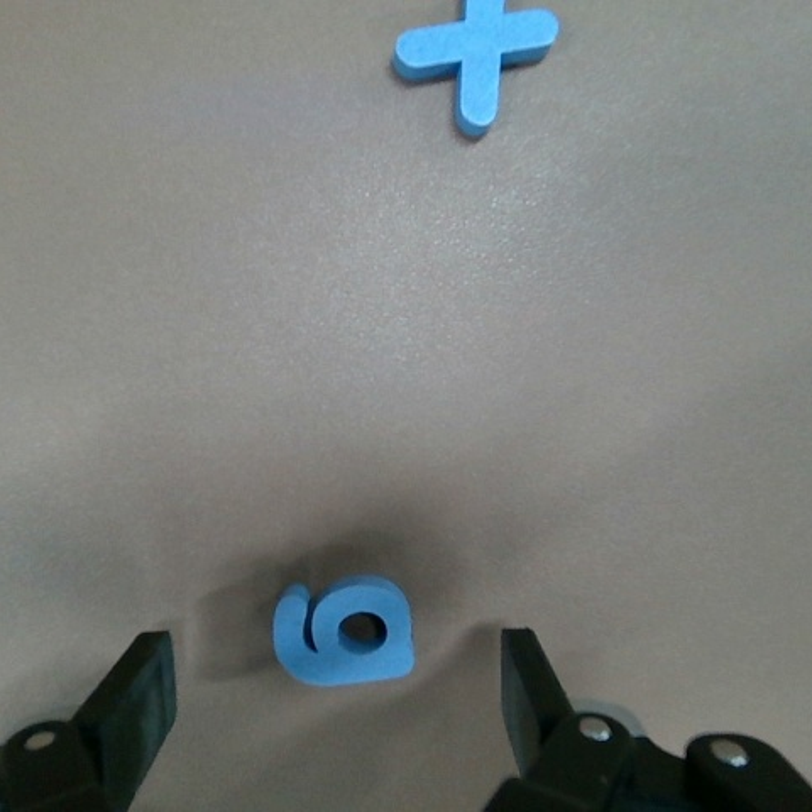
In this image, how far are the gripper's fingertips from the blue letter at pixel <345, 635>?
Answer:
around 0.3 inches
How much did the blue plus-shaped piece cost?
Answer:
The photo can't show what it cost.
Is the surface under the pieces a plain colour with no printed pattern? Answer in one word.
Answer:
Yes
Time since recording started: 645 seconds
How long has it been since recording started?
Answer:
645 seconds
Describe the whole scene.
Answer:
Two blue pieces lie on a plain greyish-brown surface: one shaped like a plus sign, cut off by the top edge, and a curled one with a round hole lower down. The black jaws of a gripper reach in from the bottom left and bottom right, on either side of the curled piece.
